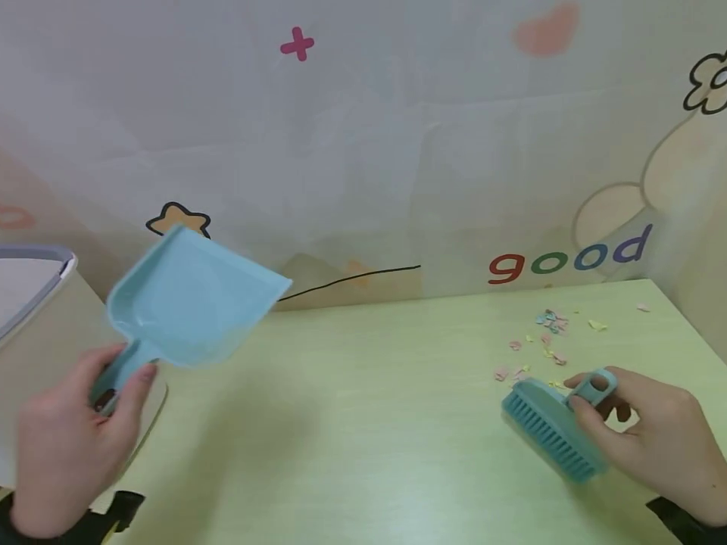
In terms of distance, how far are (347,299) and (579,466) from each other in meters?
0.40

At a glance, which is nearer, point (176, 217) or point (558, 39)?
point (558, 39)

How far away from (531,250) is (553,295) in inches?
4.65

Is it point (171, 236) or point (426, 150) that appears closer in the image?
point (171, 236)

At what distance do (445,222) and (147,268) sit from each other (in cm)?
39.3

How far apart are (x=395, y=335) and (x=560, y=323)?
0.26m

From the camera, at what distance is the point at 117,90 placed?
0.45 m

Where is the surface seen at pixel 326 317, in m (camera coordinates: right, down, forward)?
(-0.065, 0.085, 0.666)

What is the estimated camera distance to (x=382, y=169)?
50.6cm

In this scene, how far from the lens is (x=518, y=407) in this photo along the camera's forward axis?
0.47 m

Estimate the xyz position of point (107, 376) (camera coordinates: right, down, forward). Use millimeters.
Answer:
(-220, 99, 330)

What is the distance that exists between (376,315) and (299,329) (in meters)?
0.13

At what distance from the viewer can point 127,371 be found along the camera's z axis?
336 mm

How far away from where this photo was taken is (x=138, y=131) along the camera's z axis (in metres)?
0.47

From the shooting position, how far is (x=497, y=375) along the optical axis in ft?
1.84

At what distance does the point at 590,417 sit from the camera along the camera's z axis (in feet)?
1.14

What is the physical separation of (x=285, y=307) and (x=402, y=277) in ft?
0.68

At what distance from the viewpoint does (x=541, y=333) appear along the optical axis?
610 mm

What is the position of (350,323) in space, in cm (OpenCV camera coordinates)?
(-2.2, 9.6, 65.4)

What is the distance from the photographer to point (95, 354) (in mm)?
321
